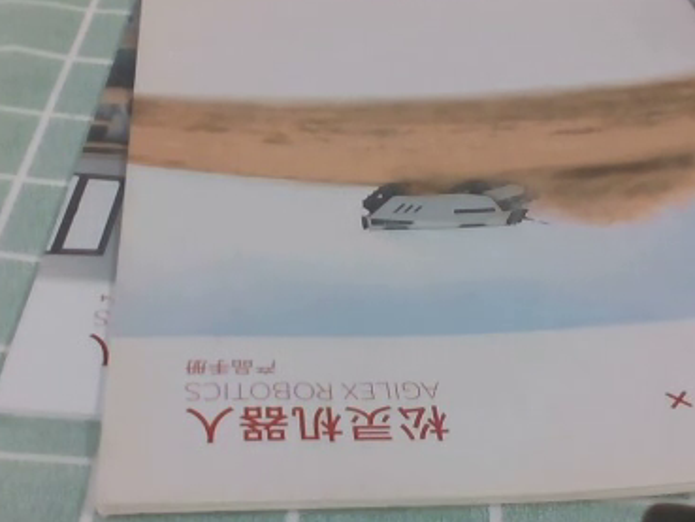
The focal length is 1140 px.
Prompt: Depth of the booklet @ (454, 221) from the viewer? In centimetres, please. Tell me briefly.
Response: The z-distance from the camera to the booklet @ (454, 221) is 37.0 centimeters.

Prompt: How distant is point (12, 332) from the booklet @ (454, 221)? In centimetres, please. Tell me briefly.
Response: Taking depth into account, the booklet @ (454, 221) and point (12, 332) are 14.2 centimeters apart.

Prompt: Please report the distance between the lens and point (12, 332). In centimetres, please. Tell me briefly.
Response: From the viewpoint of this photo, point (12, 332) is 33.1 centimeters away.

Prompt: Quick one: depth of point (240, 65)? In centimetres, please. Tell me briefly.
Response: The distance from the camera to point (240, 65) is 45.2 centimeters.

Prompt: Please tell me the depth of point (64, 309) as seen from the camera. In centimetres, please. Tell me briefly.
Response: Point (64, 309) is at a depth of 33.7 centimeters.

Prompt: How far away from the viewer does point (2, 515) sit? In centimetres, please. Tell me briefly.
Response: From the lens, point (2, 515) is about 27.8 centimeters away.

